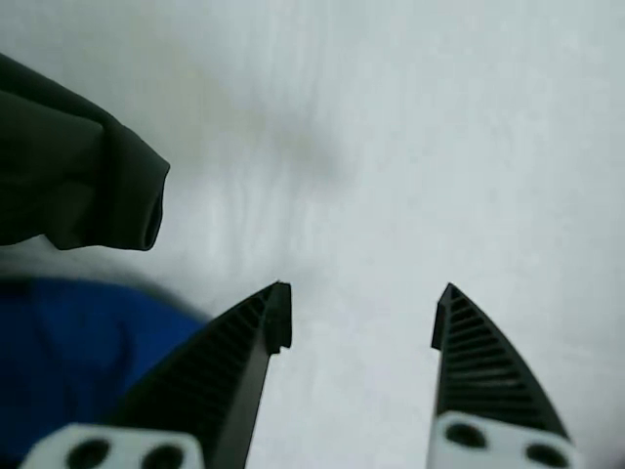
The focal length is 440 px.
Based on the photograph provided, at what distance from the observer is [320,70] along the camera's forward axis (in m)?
0.147

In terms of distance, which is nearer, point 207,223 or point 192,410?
point 192,410

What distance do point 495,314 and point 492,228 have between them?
3.6 centimetres

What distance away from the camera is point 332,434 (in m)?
0.193

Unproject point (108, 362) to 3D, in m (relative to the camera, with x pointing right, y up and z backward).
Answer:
(-0.069, -0.043, -0.149)

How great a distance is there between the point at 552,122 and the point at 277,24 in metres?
0.099

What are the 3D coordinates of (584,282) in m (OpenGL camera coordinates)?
(0.106, -0.019, -0.172)

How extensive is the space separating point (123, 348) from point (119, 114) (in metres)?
0.079

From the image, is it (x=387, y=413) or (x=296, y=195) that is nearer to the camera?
(x=296, y=195)

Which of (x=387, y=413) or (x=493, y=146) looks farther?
(x=387, y=413)

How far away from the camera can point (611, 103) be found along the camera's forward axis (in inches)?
5.98

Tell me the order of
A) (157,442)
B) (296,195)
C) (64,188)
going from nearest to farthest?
(157,442) → (64,188) → (296,195)

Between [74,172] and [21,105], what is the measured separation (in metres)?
0.023

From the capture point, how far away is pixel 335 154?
156 millimetres

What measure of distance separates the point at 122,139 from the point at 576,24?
15.0 cm

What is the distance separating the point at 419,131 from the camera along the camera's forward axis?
0.154m

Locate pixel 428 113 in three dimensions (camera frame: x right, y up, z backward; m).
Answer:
(0.040, 0.041, -0.152)

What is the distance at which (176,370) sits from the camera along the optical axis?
90 millimetres

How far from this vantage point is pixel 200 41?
0.144 m

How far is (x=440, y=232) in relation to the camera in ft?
0.543

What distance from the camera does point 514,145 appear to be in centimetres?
15.6

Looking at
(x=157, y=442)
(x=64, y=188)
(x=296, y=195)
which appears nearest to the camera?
(x=157, y=442)

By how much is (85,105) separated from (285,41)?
6.6cm
